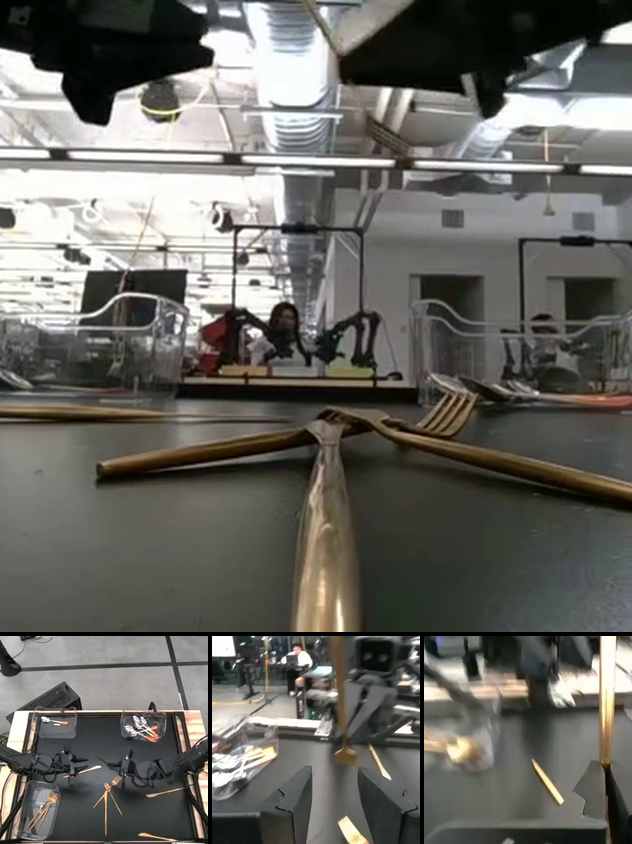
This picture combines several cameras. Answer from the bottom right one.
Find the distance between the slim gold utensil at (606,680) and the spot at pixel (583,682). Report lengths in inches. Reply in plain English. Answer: The Euclidean distance from the slim gold utensil at (606,680) to the spot at pixel (583,682) measures 24 in.
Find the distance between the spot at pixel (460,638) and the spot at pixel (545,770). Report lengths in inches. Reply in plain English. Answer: The Euclidean distance from the spot at pixel (460,638) to the spot at pixel (545,770) measures 10 in.
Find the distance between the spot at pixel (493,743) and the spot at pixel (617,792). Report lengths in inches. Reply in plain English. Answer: The Euclidean distance from the spot at pixel (493,743) to the spot at pixel (617,792) measures 17 in.
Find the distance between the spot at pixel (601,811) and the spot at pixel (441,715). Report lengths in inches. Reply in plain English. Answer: The Euclidean distance from the spot at pixel (601,811) to the spot at pixel (441,715) measures 21 in.
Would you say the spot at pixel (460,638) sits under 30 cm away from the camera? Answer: Yes.
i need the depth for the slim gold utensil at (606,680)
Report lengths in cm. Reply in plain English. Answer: Measured from the camera, the slim gold utensil at (606,680) is 9 cm away.
